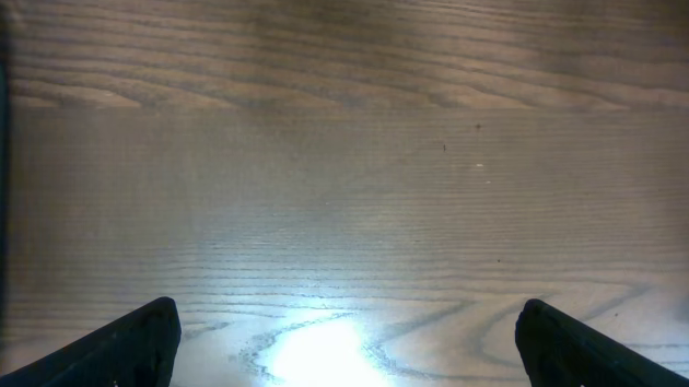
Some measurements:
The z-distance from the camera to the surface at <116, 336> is 7.3cm.
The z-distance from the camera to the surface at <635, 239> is 35.3cm.
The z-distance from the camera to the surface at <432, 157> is 32.1cm.
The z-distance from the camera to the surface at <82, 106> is 28.0cm.
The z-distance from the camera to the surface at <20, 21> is 27.1cm.
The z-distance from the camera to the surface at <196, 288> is 29.8cm.
